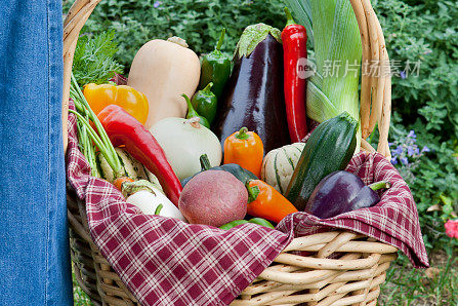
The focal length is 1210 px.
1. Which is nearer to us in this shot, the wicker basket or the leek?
The wicker basket
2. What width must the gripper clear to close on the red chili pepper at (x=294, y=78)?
Roughly 0.02 meters
